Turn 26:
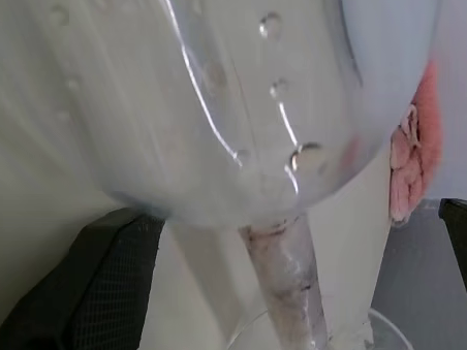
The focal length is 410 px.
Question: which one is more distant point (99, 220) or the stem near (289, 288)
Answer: the stem near (289, 288)

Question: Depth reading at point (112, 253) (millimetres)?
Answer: around 71mm

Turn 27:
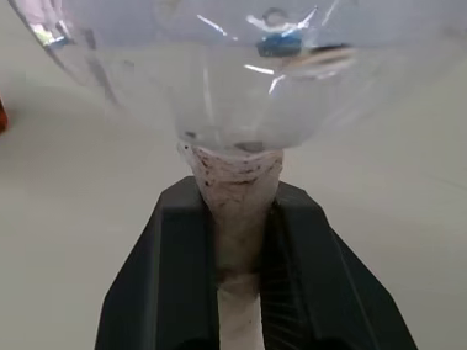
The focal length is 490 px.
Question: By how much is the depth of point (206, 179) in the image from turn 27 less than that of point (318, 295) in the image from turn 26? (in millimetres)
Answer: 61mm

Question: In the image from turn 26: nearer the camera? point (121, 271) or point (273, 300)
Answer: point (121, 271)

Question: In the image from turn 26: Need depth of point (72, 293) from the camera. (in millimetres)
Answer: around 62mm

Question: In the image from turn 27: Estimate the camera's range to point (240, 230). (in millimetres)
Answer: around 78mm

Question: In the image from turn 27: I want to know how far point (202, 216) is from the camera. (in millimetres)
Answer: around 74mm

